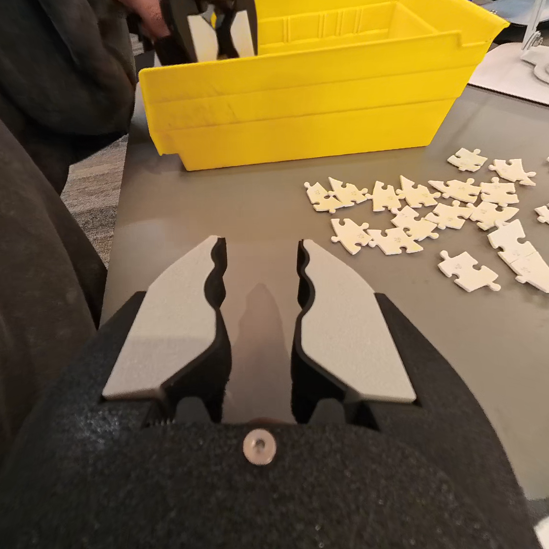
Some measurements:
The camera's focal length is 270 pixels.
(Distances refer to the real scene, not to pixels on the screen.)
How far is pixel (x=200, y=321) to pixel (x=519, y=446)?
I'd say 177 millimetres.

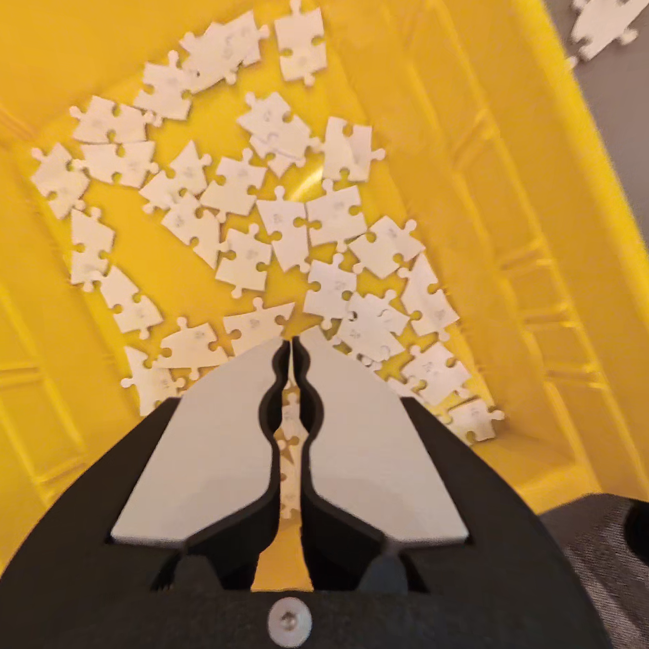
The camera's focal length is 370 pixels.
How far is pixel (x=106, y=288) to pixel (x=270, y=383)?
I'd say 152 millimetres.

